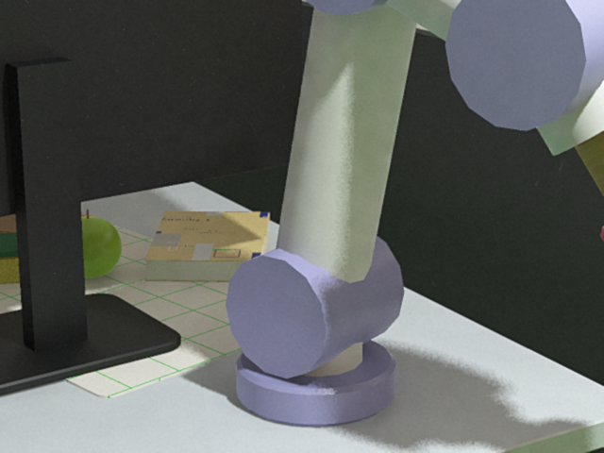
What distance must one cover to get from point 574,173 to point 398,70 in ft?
1.47

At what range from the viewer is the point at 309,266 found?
117.8 centimetres

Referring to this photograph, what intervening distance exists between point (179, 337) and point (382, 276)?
242mm

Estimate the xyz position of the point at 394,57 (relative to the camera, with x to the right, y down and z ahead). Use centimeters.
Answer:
(7.2, -13.3, 111.7)

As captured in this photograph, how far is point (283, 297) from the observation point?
118.4 cm

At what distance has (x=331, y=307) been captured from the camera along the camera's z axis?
3.842ft

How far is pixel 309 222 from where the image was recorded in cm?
117.1

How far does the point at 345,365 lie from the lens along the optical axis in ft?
4.02

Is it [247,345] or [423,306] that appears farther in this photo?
[423,306]

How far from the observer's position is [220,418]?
1.22 m

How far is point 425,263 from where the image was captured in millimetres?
1784

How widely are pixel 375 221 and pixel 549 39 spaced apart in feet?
0.96

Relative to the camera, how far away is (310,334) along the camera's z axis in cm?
117.6

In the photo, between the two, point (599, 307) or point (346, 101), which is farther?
point (599, 307)

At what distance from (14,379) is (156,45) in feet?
1.12

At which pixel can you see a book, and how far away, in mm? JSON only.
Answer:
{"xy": [206, 244], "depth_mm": 1591}

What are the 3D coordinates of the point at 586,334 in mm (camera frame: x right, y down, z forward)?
(309, 117, 1541)

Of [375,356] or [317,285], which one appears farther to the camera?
[375,356]
